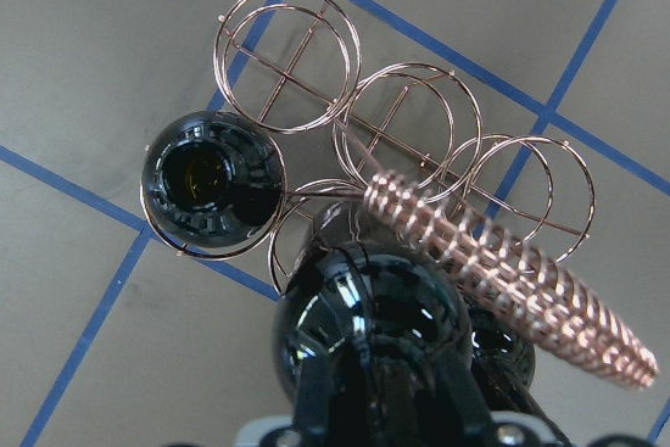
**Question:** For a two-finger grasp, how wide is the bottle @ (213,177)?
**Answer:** 7.2 centimetres

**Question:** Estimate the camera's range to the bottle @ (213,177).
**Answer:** 27.2 centimetres

